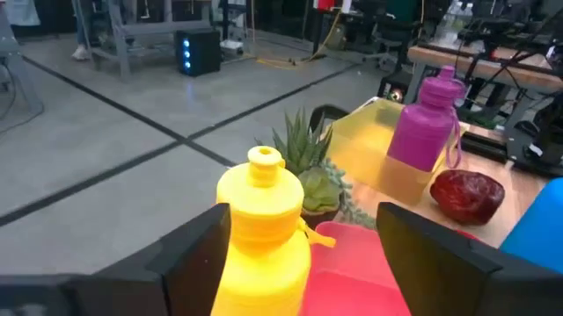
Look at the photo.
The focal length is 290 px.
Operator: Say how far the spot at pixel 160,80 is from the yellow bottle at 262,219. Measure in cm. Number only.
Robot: 355
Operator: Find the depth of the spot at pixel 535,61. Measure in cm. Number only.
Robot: 161
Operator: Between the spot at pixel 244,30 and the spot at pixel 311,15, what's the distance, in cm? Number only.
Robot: 126
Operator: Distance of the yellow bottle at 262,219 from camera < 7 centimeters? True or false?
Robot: false
